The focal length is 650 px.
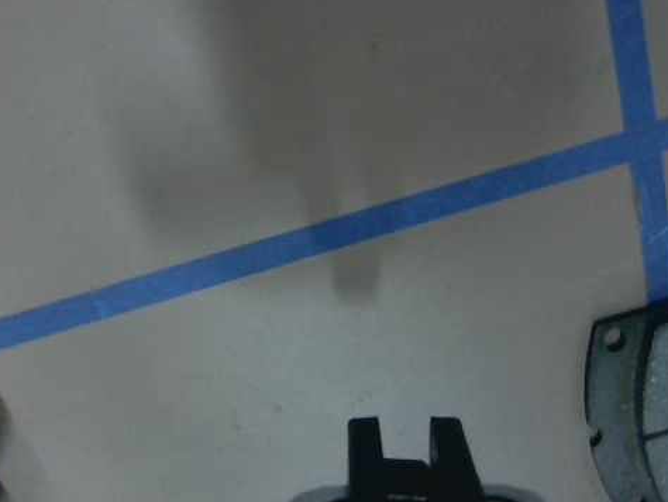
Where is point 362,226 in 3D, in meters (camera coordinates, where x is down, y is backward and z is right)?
(-0.007, -0.195, 0.009)

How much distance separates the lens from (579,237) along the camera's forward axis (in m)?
0.203

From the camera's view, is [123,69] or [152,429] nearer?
[123,69]

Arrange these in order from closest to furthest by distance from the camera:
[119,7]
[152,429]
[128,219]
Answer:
[119,7], [128,219], [152,429]

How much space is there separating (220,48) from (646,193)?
13.5cm

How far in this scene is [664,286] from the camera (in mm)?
213

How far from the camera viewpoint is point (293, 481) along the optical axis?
0.752ft

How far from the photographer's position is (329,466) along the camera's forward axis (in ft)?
0.748

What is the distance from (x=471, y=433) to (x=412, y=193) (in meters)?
0.091

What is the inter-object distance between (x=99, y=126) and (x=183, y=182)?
27 millimetres

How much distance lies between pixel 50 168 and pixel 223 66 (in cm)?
5.5

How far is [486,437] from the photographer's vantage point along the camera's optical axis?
9.03 inches

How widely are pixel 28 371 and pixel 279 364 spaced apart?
7.6cm

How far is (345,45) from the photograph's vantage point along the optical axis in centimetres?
17.5

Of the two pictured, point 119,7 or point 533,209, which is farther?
point 533,209

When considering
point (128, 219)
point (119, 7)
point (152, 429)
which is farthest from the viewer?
point (152, 429)

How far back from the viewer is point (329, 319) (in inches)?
8.12

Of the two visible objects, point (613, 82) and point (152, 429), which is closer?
point (613, 82)

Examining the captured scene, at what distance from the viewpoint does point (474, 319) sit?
21.1 cm

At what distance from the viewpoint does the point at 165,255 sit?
0.193 meters

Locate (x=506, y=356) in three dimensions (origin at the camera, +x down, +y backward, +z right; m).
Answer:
(0.035, -0.217, 0.057)

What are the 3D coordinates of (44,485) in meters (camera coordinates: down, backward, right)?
(0.077, -0.221, -0.095)

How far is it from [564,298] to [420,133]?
0.244 ft
